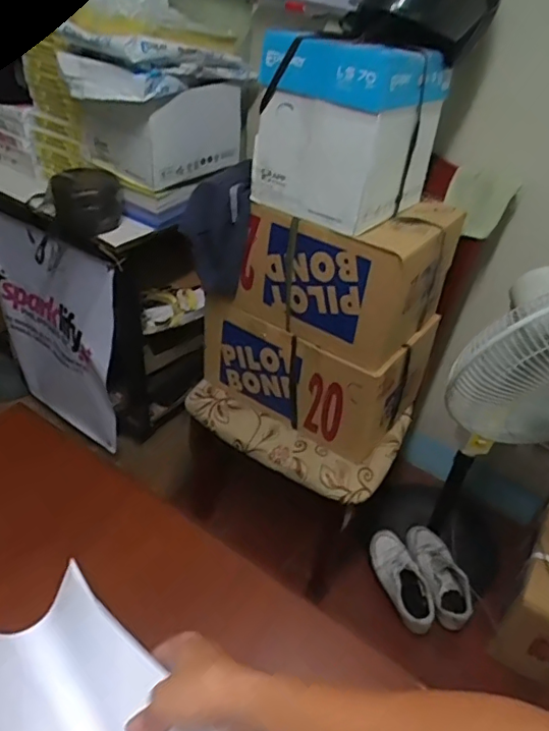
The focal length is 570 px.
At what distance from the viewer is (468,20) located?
907 mm

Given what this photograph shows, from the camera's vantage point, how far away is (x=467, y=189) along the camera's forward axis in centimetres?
123.3

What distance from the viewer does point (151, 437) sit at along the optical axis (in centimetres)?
180.7

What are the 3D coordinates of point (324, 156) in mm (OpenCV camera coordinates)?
(82, -343, 932)

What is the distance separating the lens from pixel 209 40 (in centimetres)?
119.2

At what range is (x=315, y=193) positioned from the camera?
97.5cm

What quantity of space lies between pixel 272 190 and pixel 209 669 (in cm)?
78.8

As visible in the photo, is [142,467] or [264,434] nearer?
[264,434]

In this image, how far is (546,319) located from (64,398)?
1.372m

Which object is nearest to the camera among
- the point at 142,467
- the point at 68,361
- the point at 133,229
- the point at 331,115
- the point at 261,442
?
the point at 331,115

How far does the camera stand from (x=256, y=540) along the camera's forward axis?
1.633 metres

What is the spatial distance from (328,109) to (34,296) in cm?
109.2

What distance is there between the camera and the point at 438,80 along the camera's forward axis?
3.166 ft

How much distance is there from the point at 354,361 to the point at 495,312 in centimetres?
61.4

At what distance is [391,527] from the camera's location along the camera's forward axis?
152.5 centimetres

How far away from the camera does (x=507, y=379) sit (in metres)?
0.899

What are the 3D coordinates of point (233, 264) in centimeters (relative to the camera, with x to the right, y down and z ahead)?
(-8.0, -20.0, 113.3)

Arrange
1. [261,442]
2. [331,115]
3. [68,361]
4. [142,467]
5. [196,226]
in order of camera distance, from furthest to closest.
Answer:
1. [142,467]
2. [68,361]
3. [261,442]
4. [196,226]
5. [331,115]

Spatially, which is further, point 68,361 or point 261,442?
point 68,361

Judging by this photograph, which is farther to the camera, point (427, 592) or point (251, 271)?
point (427, 592)

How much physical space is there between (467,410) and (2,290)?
1.356 meters

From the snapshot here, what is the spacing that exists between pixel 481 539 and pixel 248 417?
2.628 ft

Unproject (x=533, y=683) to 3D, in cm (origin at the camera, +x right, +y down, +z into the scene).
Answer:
(64.7, 79.5, 142.1)
